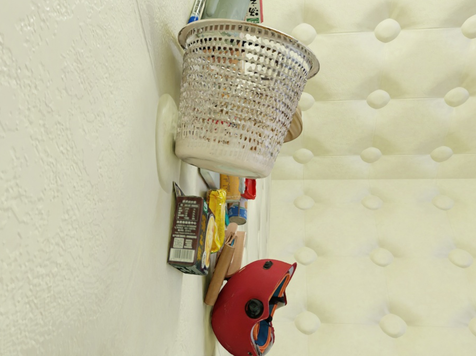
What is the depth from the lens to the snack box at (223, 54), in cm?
101.6
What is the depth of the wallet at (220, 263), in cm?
99.8
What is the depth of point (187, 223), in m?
0.73
